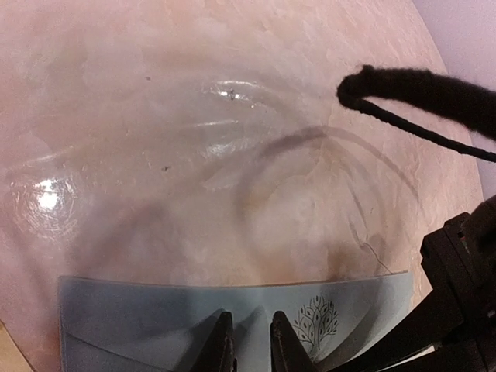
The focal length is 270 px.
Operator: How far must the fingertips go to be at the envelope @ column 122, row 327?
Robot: ~47 mm.
